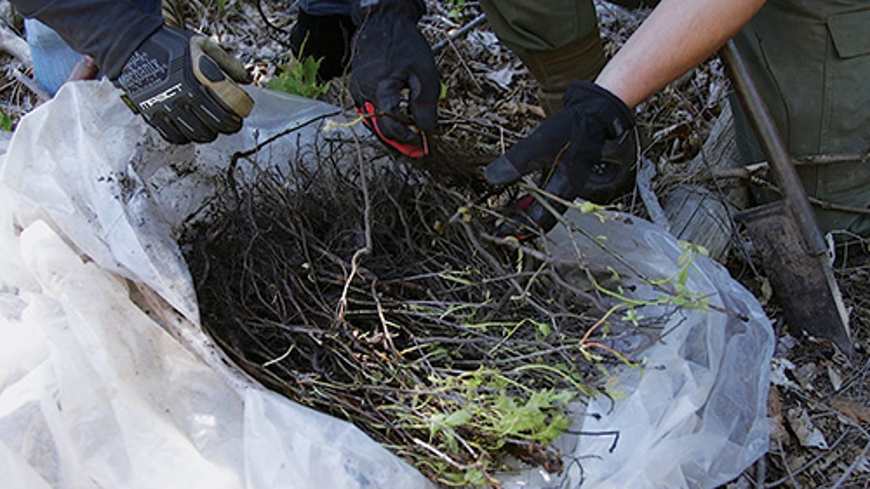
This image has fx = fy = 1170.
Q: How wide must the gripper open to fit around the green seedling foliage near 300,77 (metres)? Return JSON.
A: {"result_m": 0.08}
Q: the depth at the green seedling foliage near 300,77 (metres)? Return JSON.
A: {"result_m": 1.65}
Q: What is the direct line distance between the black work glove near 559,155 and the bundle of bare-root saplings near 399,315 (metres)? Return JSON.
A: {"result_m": 0.24}
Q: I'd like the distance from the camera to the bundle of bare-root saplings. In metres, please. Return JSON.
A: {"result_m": 1.25}
